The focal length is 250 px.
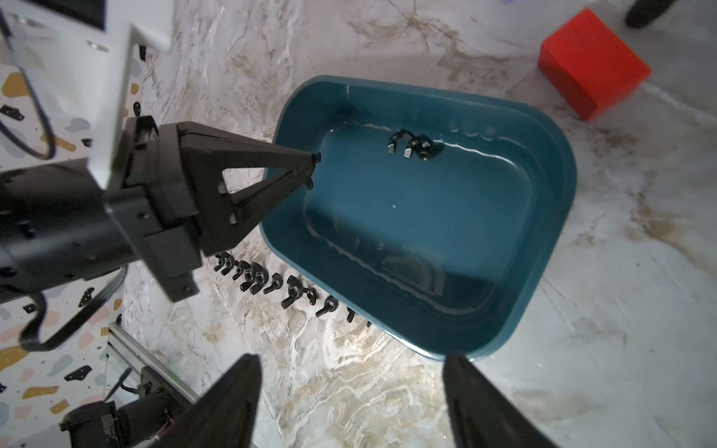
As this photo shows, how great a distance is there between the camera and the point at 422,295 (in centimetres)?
23.3

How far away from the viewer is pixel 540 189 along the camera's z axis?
0.18m

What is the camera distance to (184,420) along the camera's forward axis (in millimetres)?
64

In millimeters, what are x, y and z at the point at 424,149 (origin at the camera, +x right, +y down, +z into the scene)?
(67, -64, 235)

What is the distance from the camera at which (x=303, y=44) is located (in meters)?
0.33

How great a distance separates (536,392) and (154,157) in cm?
28.6

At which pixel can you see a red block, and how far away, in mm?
[592, 63], 162 mm

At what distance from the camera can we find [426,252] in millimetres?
235

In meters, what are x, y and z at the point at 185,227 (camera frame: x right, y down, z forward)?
(-0.077, 0.002, 0.116)

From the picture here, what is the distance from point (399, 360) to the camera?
24.8 centimetres

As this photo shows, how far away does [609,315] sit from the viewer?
0.17 meters

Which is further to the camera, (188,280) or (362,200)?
(362,200)

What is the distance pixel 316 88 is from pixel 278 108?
0.13 m

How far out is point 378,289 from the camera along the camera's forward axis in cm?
23.5

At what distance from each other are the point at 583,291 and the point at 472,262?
7.4cm

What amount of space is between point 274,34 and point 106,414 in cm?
59.8

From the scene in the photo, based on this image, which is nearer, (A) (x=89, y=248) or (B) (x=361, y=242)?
(A) (x=89, y=248)

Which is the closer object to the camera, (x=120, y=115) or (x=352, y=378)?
(x=120, y=115)
